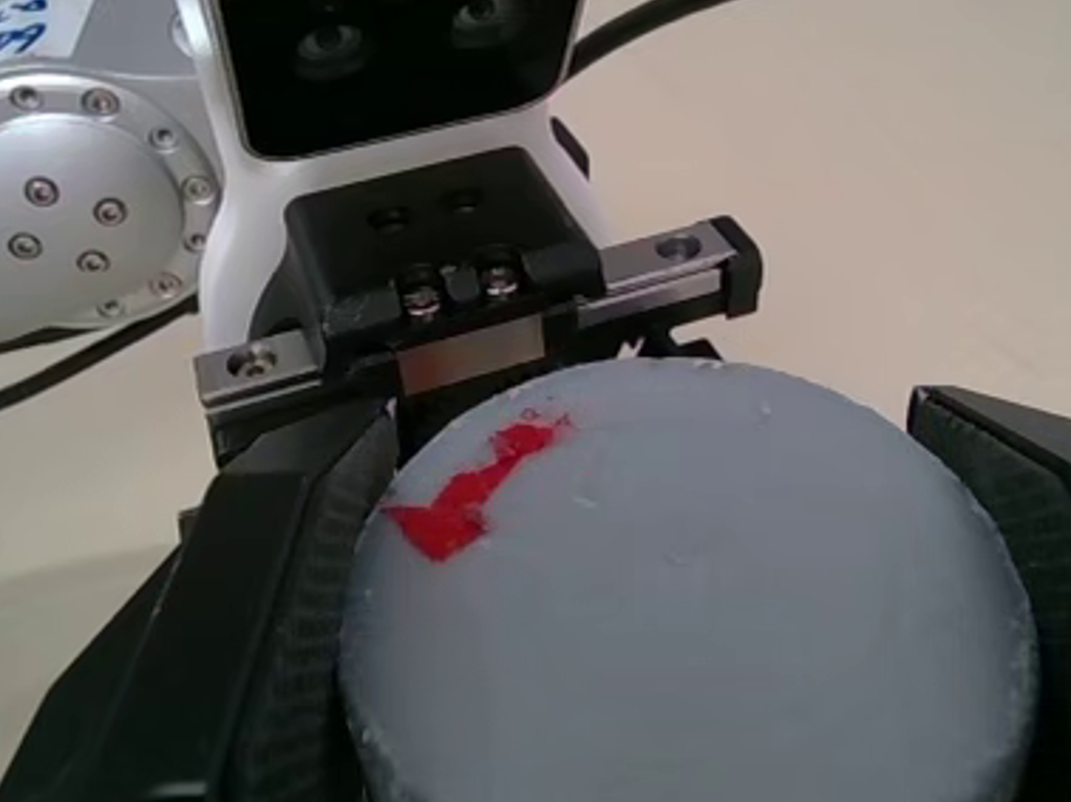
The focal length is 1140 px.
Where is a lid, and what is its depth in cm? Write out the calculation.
Location: (678, 636)
Edges: (344, 690), (1035, 690)
Size in pixels = 1035 - 344 = 691 px
Actual size ≈ 4.4 cm
Distance = focal length × actual size / size in pixels = 1140 × 4.4 / 691 = 7.3 cm
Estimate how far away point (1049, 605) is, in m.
0.075
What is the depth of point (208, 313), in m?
0.163
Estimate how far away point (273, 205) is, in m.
0.153
